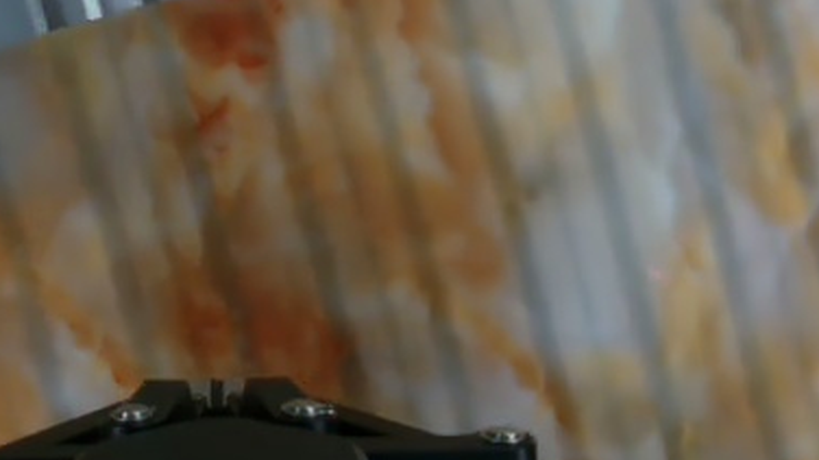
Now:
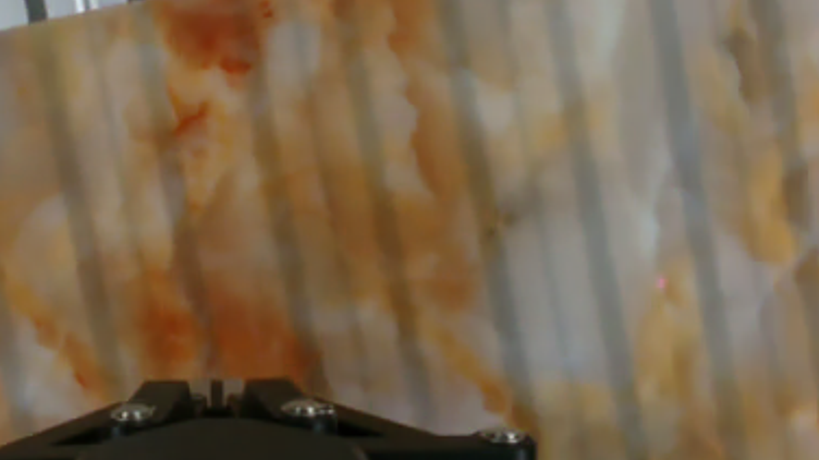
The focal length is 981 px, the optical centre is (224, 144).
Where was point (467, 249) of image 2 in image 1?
[488, 225]
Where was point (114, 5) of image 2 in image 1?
[128, 10]
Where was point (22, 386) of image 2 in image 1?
[61, 389]
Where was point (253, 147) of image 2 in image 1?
[273, 138]
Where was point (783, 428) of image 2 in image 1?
[809, 386]
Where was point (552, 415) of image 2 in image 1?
[584, 388]
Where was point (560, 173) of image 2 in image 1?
[573, 144]
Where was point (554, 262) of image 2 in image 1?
[574, 233]
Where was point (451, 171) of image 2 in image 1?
[467, 149]
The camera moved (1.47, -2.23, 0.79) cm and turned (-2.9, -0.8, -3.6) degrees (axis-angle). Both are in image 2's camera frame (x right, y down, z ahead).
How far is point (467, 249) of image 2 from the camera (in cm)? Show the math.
Same point in image 1: (488, 225)
Lens distortion: small
Corrected for the turn = (488, 225) rotated by (2.9, 0.8, 3.6) degrees = (498, 192)
Disparity in y = 192 - 249 = -57 px
Pixels from centre = 192 - 144 = 48 px
Depth = (focal length * move down - pixels from centre * move ahead) / disparity = (981 * (-2.23) - 48 * 0.79) / (-57) = (-2187.63 - 37.92) / (-57) = -2225.55 / (-57) = 39.0 cm
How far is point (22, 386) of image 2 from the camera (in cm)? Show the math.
Same point in image 1: (61, 389)
Lens distortion: small
Corrected for the turn = (61, 389) rotated by (2.9, 0.8, 3.6) degrees = (63, 326)
Disparity in y = 326 - 386 = -60 px
Pixels from centre = 326 - 144 = 182 px
Depth = (focal length * move down - pixels from centre * move ahead) / disparity = (981 * (-2.23) - 182 * 0.79) / (-60) = (-2187.63 - 143.78) / (-60) = -2331.41 / (-60) = 38.9 cm
